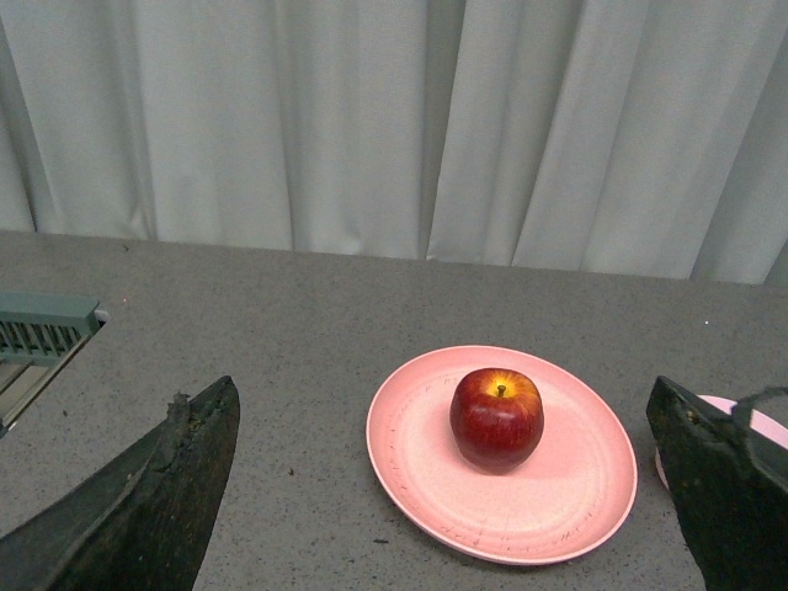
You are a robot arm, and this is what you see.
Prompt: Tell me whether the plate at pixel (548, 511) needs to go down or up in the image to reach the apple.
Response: Up

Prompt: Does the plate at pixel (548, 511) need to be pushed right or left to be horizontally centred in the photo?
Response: Left

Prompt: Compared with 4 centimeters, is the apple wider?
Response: Yep

